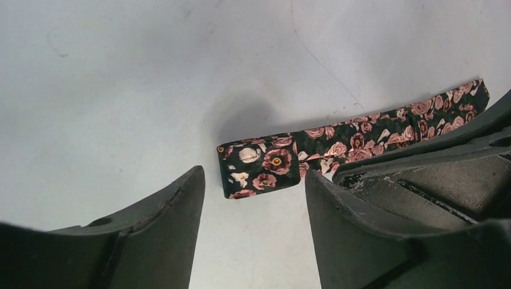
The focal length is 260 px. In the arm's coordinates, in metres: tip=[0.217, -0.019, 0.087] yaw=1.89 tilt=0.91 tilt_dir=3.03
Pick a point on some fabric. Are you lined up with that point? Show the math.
Fabric: pixel (267, 162)
Spot straight below the gripper: (207, 158)
Offset right in the image ~ 0.038 m
Offset up in the image ~ -0.001 m
Image right, in the arm's axes = (cos(yaw), sin(yaw)) = (cos(1.89), sin(1.89)) = (-0.314, 0.949)
Image up, in the arm's axes = (-sin(yaw), cos(yaw)) = (-0.949, -0.314)
Move = offset right * image right + offset up * image up = 0.038 * (-0.314, 0.949) + (-0.001) * (-0.949, -0.314) = (-0.011, 0.036) m
New position = tip + move = (0.217, -0.019) + (-0.011, 0.036) = (0.206, 0.017) m
Distance to move = sqrt((-0.011)**2 + 0.036**2) = 0.038 m
Lined up (within 0.02 m)? 0.038 >= 0.02, so no
